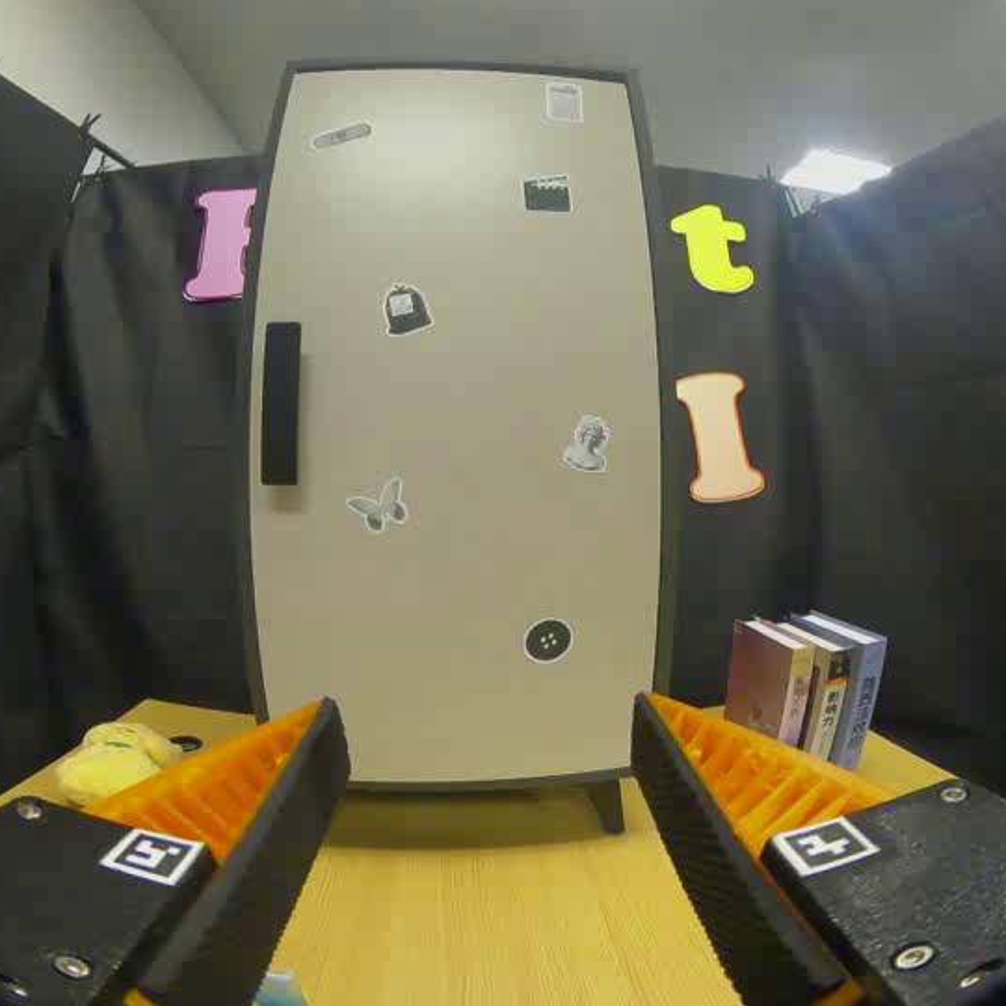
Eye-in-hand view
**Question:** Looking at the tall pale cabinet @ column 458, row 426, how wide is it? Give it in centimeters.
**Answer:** Somewhere near 33.1 centimeters.

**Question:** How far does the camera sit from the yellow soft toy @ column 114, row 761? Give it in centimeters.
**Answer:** Looks like 50.1 centimeters.

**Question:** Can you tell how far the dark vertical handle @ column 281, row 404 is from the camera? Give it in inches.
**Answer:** Roughly 17.9 inches from the viewpoint.

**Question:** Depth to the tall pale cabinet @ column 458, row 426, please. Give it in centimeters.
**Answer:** It's roughly 47.8 centimeters from the lens.

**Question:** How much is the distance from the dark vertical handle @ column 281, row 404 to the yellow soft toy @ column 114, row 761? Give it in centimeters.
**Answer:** Approximately 51.9 centimeters.

